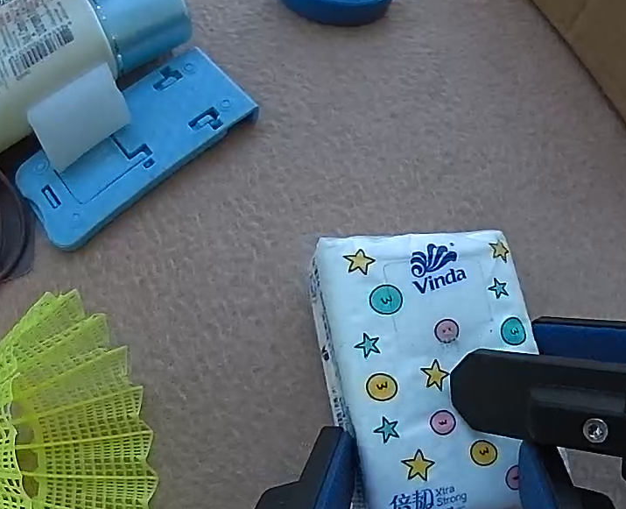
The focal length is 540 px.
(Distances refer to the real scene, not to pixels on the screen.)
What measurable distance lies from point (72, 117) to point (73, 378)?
0.075m

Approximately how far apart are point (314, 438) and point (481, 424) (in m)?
0.046

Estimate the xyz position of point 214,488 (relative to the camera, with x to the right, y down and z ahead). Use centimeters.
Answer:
(-2.7, 5.8, 12.8)

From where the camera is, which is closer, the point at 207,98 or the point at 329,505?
the point at 329,505

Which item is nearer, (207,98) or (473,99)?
(207,98)

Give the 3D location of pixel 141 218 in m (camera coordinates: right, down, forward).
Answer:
(-0.052, -0.011, 0.157)

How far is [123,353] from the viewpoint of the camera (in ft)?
0.418

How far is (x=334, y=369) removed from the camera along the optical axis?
0.125 m

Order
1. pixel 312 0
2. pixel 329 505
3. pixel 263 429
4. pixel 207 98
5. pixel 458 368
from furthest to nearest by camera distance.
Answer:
1. pixel 312 0
2. pixel 207 98
3. pixel 263 429
4. pixel 458 368
5. pixel 329 505

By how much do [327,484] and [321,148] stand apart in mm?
111

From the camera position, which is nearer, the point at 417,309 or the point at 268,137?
the point at 417,309

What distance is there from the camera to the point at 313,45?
0.644ft

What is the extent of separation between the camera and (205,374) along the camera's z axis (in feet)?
0.460

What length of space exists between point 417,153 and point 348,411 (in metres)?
0.098

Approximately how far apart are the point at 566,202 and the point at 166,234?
0.456 feet

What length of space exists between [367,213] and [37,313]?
10.3 cm

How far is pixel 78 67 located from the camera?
0.492ft

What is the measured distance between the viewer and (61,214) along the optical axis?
0.486ft

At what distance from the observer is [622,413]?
0.256 ft

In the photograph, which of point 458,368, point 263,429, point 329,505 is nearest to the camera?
point 329,505

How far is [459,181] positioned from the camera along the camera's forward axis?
17.8 cm

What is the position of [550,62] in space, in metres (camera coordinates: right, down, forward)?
(0.103, -0.090, 0.216)

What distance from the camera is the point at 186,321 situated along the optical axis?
0.146 m
